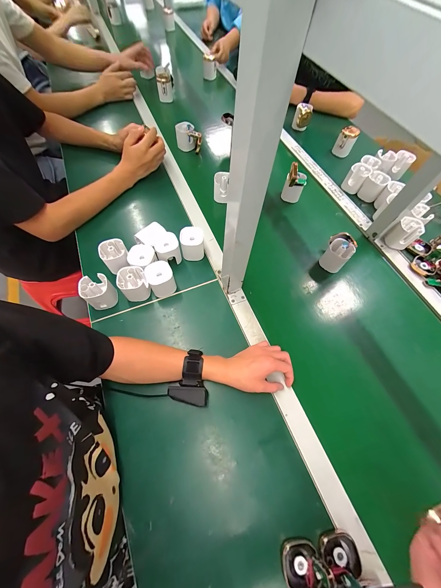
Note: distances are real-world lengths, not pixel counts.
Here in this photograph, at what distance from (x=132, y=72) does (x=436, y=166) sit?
4.075 feet

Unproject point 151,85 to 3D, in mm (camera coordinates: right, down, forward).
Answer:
(-352, -1061, 1135)

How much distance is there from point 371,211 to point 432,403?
0.521 metres

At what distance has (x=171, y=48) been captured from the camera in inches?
49.20

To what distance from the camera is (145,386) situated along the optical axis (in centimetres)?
42.7

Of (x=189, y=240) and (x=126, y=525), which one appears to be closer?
(x=126, y=525)

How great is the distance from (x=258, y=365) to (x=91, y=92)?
130.8 centimetres

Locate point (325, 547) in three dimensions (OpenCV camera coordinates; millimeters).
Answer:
(159, 383, 338)

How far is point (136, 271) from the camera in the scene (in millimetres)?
486

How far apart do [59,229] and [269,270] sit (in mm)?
564

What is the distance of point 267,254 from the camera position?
0.584m

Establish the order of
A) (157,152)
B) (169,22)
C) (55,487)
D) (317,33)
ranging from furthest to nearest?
(169,22)
(157,152)
(55,487)
(317,33)

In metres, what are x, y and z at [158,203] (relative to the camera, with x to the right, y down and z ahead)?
(-0.197, -0.287, 0.711)

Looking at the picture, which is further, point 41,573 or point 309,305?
point 309,305

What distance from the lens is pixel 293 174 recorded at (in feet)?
1.898

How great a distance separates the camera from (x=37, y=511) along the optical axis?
0.616 feet

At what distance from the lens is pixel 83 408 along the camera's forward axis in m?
0.312

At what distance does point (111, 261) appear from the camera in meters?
0.499

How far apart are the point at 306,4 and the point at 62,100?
1.185 metres

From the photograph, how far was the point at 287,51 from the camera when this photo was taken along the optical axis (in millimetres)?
169

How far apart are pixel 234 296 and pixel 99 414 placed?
1.102ft

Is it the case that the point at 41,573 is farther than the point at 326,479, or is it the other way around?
the point at 326,479

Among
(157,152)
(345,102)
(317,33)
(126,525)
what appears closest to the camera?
(317,33)
